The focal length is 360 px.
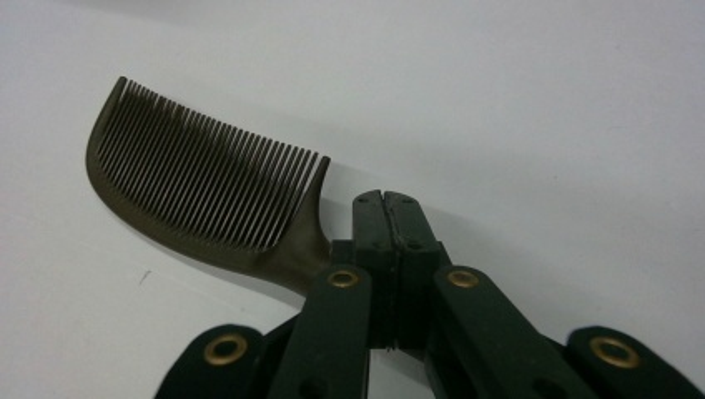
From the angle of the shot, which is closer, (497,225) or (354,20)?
(497,225)

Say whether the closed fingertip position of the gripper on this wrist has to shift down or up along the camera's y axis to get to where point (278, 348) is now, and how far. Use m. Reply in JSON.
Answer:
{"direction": "down", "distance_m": 0.016}

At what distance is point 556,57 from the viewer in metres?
0.151

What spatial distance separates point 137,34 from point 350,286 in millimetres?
199

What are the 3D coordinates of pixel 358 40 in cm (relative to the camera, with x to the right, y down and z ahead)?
(0.4, -7.5, 16.9)

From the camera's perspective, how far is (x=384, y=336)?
7.7cm

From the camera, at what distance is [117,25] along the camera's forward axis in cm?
19.8

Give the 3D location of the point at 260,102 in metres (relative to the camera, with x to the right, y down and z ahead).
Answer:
(-0.041, -0.044, 0.162)

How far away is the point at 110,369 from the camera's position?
123 millimetres

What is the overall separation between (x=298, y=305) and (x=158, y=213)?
6.3 centimetres

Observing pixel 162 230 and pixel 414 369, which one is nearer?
pixel 414 369

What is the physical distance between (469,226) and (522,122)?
49 mm

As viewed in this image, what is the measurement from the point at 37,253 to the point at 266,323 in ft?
0.344

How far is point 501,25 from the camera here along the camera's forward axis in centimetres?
16.1

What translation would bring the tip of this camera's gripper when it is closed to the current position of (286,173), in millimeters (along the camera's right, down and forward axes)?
(-30, -17, 9)

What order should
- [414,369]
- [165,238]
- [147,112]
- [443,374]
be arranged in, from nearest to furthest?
[443,374] → [414,369] → [165,238] → [147,112]

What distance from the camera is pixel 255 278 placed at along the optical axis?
122 mm

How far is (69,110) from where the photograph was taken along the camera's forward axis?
17.6 centimetres

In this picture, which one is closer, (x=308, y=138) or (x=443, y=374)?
(x=443, y=374)

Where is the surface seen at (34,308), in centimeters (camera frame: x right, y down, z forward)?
(-12.0, 4.1, 13.6)

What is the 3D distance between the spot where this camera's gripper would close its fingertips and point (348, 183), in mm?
33

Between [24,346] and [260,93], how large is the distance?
0.433ft

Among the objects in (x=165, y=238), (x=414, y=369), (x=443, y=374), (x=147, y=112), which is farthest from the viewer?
(x=147, y=112)

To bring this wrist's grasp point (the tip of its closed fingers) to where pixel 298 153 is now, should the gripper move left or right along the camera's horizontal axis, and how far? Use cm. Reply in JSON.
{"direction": "left", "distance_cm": 2.8}

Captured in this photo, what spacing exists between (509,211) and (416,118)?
0.052 meters

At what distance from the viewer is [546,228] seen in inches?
4.87

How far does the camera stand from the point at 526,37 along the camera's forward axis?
0.515 feet
